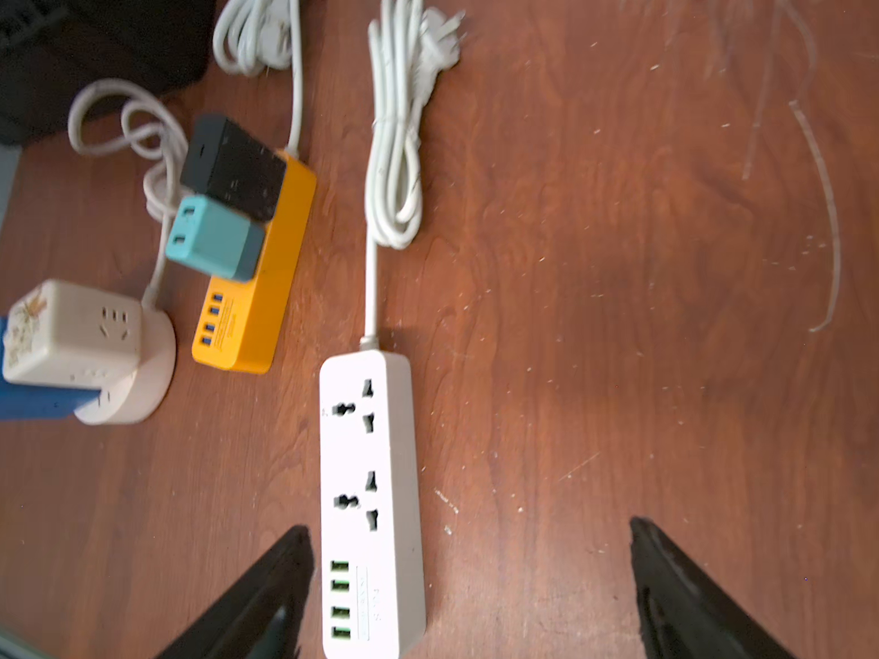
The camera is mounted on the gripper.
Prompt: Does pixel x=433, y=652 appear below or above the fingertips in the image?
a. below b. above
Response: a. below

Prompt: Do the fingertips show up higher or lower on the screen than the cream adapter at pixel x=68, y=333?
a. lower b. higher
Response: a. lower

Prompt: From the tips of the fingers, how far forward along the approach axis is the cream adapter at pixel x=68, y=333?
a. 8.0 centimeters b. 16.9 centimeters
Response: b. 16.9 centimeters

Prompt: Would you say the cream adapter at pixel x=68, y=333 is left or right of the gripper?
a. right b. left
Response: b. left

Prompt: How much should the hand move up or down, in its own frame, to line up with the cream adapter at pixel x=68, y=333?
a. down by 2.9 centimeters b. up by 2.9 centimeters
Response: a. down by 2.9 centimeters

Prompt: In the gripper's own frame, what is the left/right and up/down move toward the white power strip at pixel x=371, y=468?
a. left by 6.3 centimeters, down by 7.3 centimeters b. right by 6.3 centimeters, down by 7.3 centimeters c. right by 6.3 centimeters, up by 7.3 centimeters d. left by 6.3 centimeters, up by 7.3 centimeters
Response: a. left by 6.3 centimeters, down by 7.3 centimeters

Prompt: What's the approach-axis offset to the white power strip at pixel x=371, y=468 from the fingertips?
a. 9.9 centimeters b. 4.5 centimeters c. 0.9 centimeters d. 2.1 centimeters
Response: a. 9.9 centimeters

